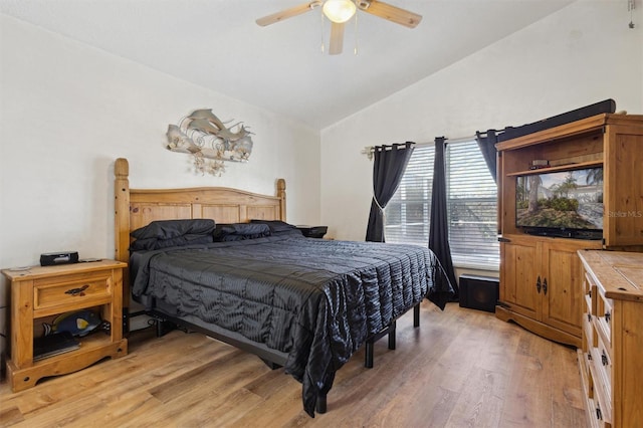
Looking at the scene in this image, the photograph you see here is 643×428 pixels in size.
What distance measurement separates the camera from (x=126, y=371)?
7.09ft

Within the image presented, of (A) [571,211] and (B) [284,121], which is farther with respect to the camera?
(B) [284,121]

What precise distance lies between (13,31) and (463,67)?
4.30 m

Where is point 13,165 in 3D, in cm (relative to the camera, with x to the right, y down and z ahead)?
(-218, -35, 223)

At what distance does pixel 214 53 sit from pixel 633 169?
137 inches

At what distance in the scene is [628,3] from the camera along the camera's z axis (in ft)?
9.50

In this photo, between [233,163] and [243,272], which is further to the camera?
[233,163]

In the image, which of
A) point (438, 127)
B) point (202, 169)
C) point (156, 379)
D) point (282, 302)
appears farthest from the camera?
point (438, 127)

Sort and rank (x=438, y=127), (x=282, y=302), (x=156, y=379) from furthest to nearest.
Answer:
1. (x=438, y=127)
2. (x=156, y=379)
3. (x=282, y=302)

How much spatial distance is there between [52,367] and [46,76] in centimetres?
210

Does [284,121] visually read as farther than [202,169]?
Yes

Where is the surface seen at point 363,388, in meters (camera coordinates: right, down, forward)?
(0.26, 1.08, 1.96)

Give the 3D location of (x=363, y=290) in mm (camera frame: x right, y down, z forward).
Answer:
(252, 464, 1901)

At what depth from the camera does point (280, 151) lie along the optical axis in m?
4.53

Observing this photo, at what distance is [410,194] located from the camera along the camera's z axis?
4398 mm

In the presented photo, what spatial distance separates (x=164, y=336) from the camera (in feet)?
9.21

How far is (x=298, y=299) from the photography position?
1.57m

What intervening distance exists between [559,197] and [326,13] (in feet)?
8.48

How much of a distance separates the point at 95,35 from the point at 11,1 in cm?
49

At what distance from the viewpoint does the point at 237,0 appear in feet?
7.76

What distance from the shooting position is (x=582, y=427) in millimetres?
1590

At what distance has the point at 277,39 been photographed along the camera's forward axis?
289 cm

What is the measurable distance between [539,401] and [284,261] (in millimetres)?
1723
